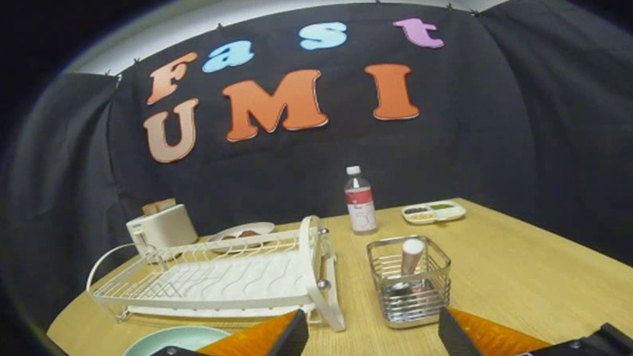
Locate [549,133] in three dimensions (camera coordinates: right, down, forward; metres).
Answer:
(0.777, -0.234, 0.627)

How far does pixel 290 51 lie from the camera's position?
32.75 inches

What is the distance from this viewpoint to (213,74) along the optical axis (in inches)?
34.22

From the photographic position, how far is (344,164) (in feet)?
2.703

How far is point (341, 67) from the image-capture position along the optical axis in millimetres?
811

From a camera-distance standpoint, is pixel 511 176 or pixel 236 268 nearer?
pixel 236 268

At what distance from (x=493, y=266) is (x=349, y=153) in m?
0.591

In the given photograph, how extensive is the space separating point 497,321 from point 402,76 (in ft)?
2.750

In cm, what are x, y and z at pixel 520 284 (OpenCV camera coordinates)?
(26.2, 14.7, 23.2)

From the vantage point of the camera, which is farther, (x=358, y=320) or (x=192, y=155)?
(x=192, y=155)

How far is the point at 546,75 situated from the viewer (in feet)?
1.882

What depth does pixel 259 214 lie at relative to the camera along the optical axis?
86.4cm

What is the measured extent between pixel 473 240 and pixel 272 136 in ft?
2.234

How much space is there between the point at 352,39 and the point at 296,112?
372 mm

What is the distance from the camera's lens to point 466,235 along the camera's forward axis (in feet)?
1.485

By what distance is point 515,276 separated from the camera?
9.98 inches

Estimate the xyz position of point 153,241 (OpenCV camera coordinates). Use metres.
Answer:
(-0.450, 0.165, 0.587)

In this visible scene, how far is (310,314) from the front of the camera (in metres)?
0.265

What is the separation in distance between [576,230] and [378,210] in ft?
2.322

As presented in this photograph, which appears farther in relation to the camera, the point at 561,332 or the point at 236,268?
the point at 236,268

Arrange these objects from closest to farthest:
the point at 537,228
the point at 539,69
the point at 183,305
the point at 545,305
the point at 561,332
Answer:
the point at 561,332 < the point at 545,305 < the point at 183,305 < the point at 537,228 < the point at 539,69

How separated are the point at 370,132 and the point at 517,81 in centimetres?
64.7

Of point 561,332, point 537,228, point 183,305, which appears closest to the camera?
point 561,332
